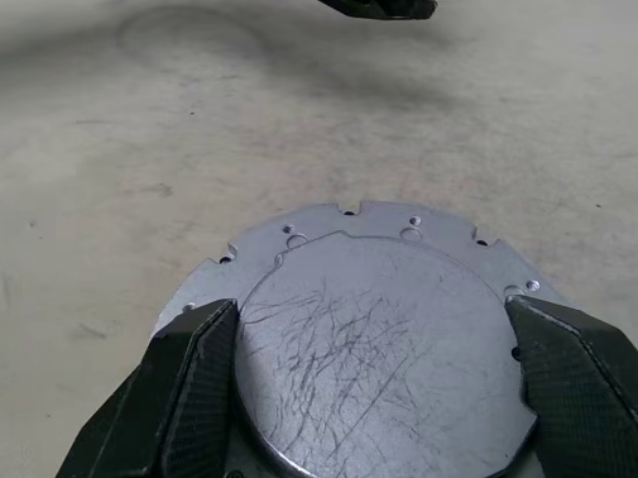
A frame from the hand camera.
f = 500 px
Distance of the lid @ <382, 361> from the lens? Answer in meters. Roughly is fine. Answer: 0.09
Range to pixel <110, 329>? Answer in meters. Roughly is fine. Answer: 0.13
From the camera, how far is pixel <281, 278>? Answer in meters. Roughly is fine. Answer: 0.11
